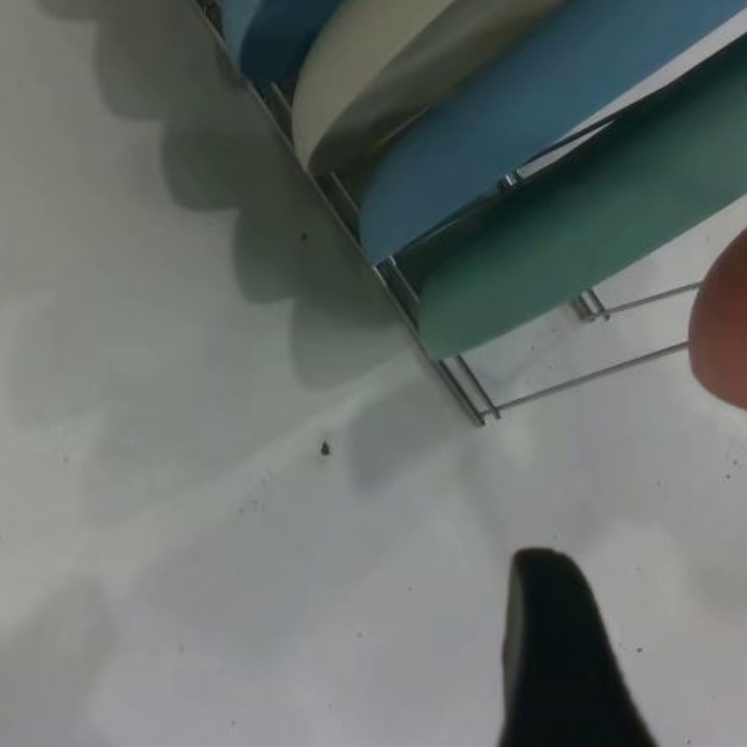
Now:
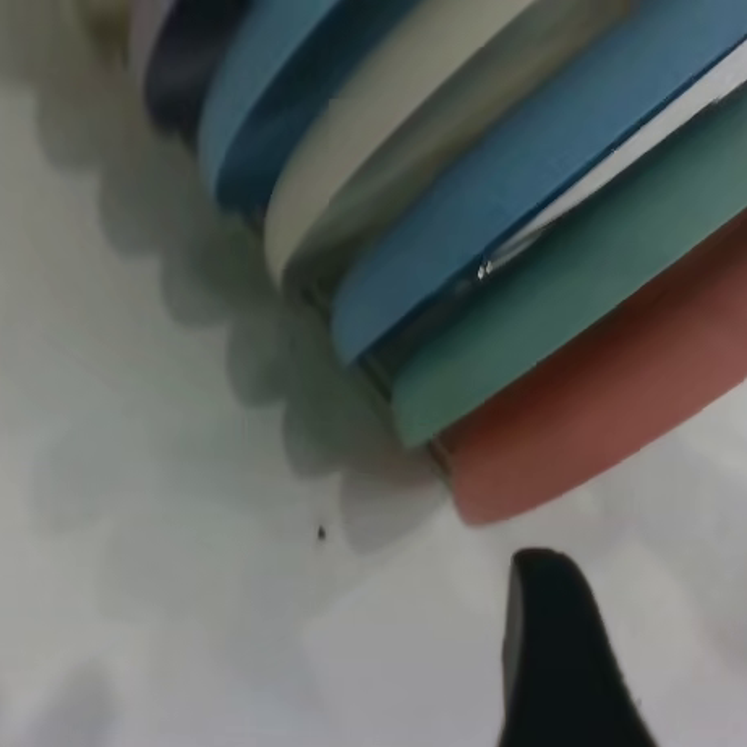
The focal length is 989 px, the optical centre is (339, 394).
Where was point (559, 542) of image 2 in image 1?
[571, 474]
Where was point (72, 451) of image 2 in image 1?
[55, 338]
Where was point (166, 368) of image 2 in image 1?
[163, 253]
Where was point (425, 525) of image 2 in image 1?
[434, 448]
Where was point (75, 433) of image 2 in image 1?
[59, 318]
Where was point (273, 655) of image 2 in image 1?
[267, 578]
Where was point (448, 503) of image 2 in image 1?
[459, 425]
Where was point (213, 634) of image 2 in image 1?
[204, 552]
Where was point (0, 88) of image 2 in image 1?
out of view
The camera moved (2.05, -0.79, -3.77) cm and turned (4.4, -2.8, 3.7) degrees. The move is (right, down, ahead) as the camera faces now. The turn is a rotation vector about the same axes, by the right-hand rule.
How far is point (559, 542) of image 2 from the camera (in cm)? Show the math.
Same point in image 1: (571, 474)
Lens distortion: small
Corrected for the turn = (571, 474) rotated by (-4.4, 2.8, -3.7) degrees = (632, 535)
Parallax in x = 632 − 559 = 73 px
Pixels from centre = 632 − 339 = 293 px
Depth = (focal length × move right − pixels from centre × move ahead) ÷ parallax = (989 × 2.05 − 293 × (-3.77)) ÷ 73 = (2027.45 − (-1104.61)) ÷ 73 = 3132.06 ÷ 73 = 42.9 cm
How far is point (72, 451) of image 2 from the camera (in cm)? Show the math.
Same point in image 1: (55, 338)
Lens distortion: small
Corrected for the turn = (55, 338) rotated by (-4.4, 2.8, -3.7) degrees = (106, 431)
Parallax in x = 106 − 72 = 34 px
Pixels from centre = 106 − 339 = -233 px
Depth = (focal length × move right − pixels from centre × move ahead) ÷ parallax = (989 × 2.05 − (-233) × (-3.77)) ÷ 34 = (2027.45 − 878.41) ÷ 34 = 1149.04 ÷ 34 = 33.8 cm
